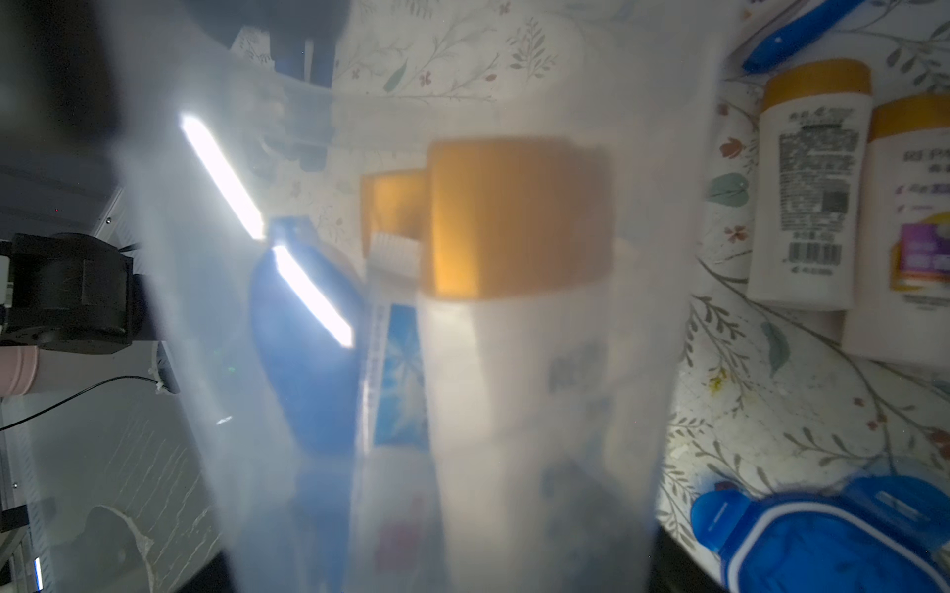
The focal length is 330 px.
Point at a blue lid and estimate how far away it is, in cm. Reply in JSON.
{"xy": [816, 554], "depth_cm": 16.7}
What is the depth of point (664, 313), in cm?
20.5
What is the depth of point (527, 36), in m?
0.264
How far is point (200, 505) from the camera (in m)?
0.350
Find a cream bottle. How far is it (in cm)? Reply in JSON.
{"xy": [816, 102], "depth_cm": 17.1}
